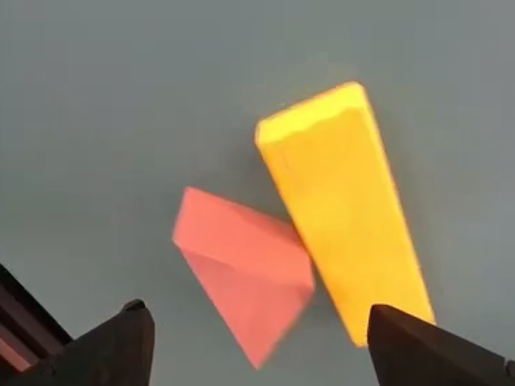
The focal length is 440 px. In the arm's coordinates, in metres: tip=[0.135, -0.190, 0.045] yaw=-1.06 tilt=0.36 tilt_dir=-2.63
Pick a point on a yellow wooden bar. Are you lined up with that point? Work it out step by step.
Yellow wooden bar: at (344, 211)
Where the gripper would land: (258, 260)
Gap right in the picture ≈ 0.025 m
Gap up in the picture ≈ 0.010 m
Picture right, in the arm's axes = (cos(yaw), sin(yaw)) = (cos(-1.06), sin(-1.06)) = (0.489, -0.872)
Picture up, in the arm's axes = (-sin(yaw), cos(yaw)) = (0.872, 0.489)
Move = gap right × picture right + gap up × picture up = 0.025 × (0.489, -0.872) + 0.010 × (0.872, 0.489) = (0.021, -0.017) m
Goal = tip + move = (0.135, -0.190) + (0.021, -0.017) = (0.156, -0.207) m
Distance to move = √(0.021² + (-0.017)²) = 0.027 m
Lined up (within 0.02 m)? 0.027 ≥ 0.02, so no
